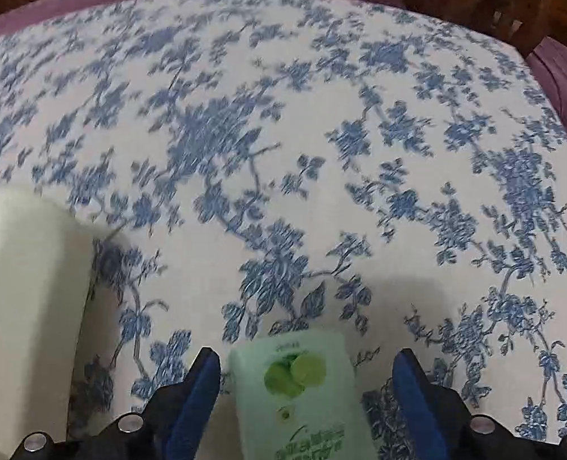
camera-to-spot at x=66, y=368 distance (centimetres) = 11.4
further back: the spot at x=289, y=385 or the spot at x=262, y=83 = spot at x=262, y=83
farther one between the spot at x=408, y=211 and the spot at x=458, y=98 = spot at x=458, y=98
